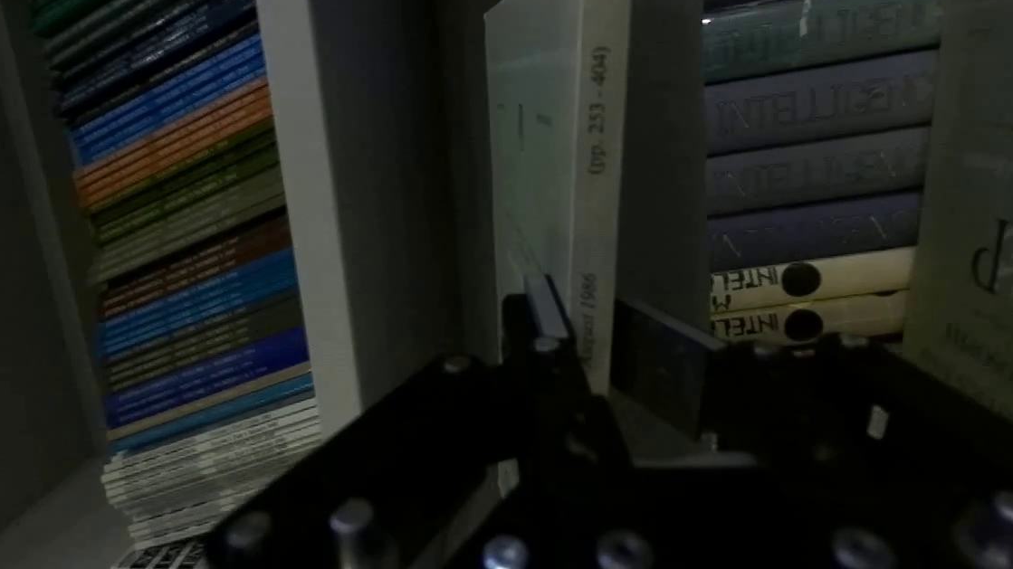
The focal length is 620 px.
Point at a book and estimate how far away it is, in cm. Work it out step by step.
Pixel: (872, 95)
Opposite edges: (818, 69), (828, 136)
Apparent span = sqrt((828 - 818)**2 + (136 - 69)**2) = 68 px
True span ~ 4.1 cm
Distance from the camera = focal length * true span / apparent span = 620 * 4.1 / 68 = 37.4 cm
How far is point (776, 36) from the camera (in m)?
0.359
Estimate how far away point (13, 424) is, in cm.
59.1
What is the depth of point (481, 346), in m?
0.620
